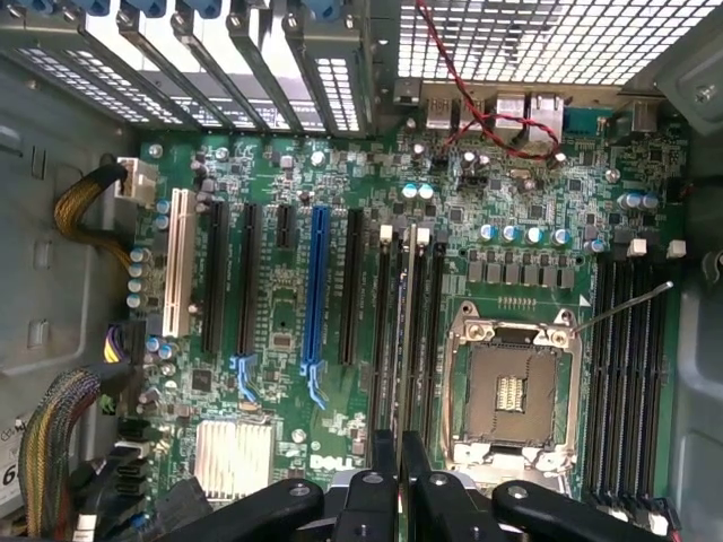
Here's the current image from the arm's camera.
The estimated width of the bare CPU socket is 4.9 cm.
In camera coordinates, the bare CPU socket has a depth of 25.6 cm.
